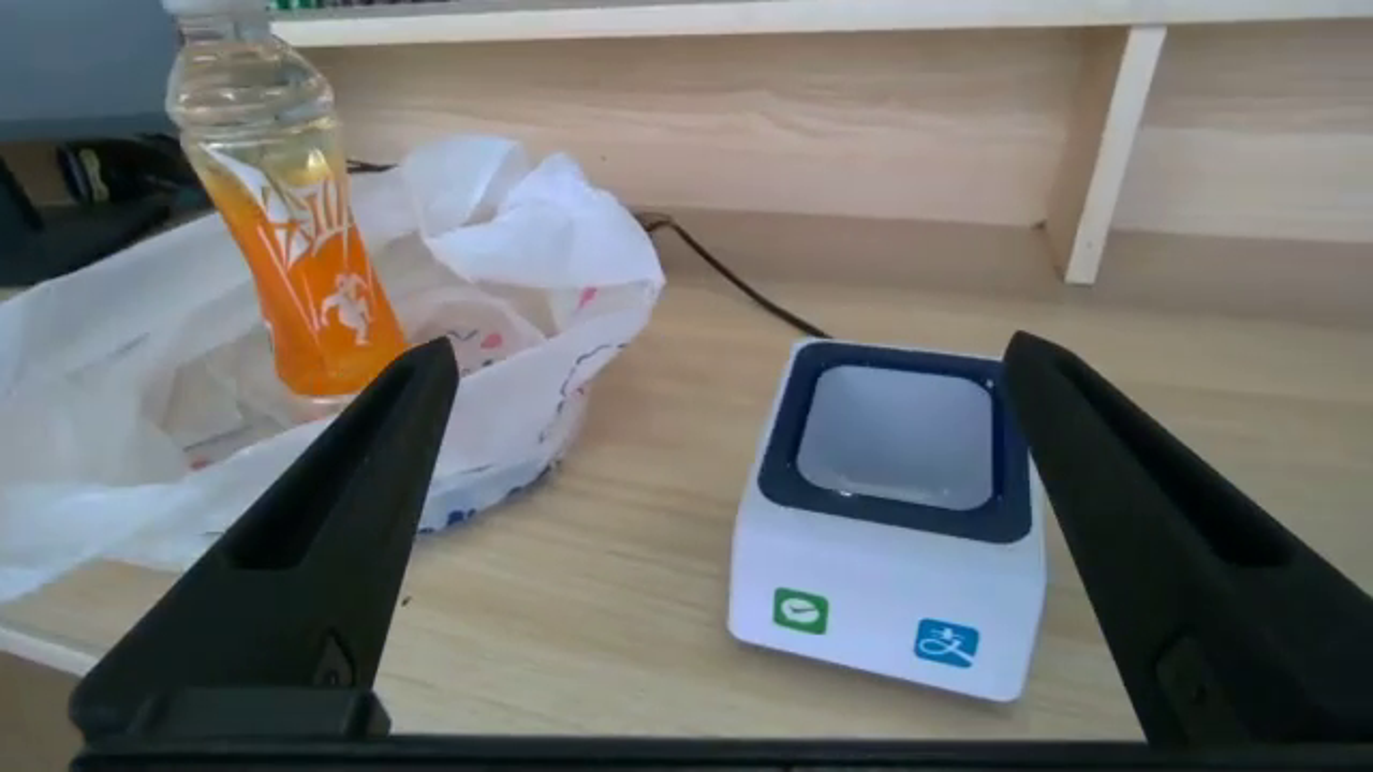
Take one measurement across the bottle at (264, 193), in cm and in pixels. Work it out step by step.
Real size: about 6.1 cm
Edges: (221, 212), (344, 161)
Size in the image = sqrt((344 - 221)^2 + (212 - 161)^2) = 133 px
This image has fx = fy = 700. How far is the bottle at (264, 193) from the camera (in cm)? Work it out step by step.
Depth = focal length * real size / size in the image = 700 * 6.1 / 133 = 32.1 cm
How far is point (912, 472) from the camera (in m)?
0.246
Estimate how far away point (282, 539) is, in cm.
8.1
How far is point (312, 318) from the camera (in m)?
0.362
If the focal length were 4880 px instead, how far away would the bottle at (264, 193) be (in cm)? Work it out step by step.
Depth = focal length * real size / size in the image = 4880 * 6.1 / 133 = 223.8 cm
